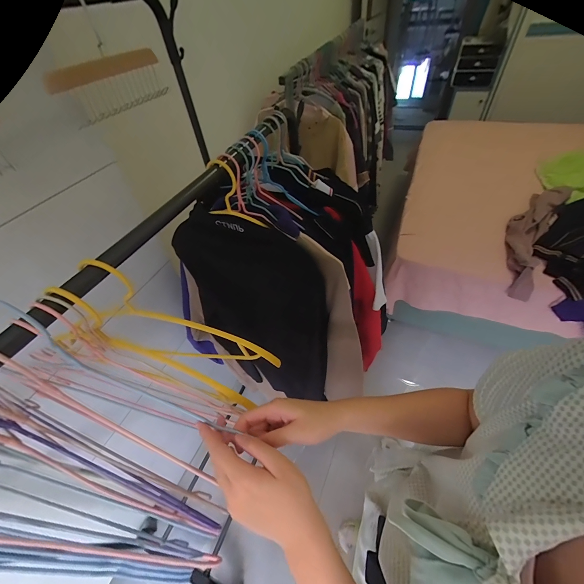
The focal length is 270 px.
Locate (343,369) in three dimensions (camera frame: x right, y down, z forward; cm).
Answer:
(13.2, 19.8, 70.1)

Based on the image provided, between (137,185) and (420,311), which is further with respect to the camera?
(420,311)

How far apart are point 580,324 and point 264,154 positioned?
1.354m

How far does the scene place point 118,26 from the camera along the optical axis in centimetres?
58.4

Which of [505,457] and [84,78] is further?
[84,78]

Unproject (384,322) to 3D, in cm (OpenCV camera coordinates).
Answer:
(29.4, 9.8, 87.0)

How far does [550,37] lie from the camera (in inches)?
66.85

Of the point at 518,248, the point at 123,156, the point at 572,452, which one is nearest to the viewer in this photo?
the point at 572,452

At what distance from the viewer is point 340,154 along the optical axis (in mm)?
1292

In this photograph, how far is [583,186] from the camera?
1304 mm

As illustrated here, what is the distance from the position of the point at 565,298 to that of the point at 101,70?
5.150 feet

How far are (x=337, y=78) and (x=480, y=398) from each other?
1.587 m

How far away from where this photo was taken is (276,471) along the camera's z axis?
26.2cm

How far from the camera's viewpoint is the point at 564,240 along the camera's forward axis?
42.47 inches

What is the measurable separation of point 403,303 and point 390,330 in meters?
0.212

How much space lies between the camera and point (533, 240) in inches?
44.24

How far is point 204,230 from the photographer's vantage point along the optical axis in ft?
1.798

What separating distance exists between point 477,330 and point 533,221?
563 mm

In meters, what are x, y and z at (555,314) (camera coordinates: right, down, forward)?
(1.036, 0.088, 1.073)

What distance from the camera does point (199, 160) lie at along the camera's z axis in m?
0.796

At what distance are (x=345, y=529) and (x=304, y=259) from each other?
1117mm

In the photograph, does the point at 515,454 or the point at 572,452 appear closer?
the point at 572,452

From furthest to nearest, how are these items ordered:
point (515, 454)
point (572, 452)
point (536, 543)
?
1. point (515, 454)
2. point (572, 452)
3. point (536, 543)
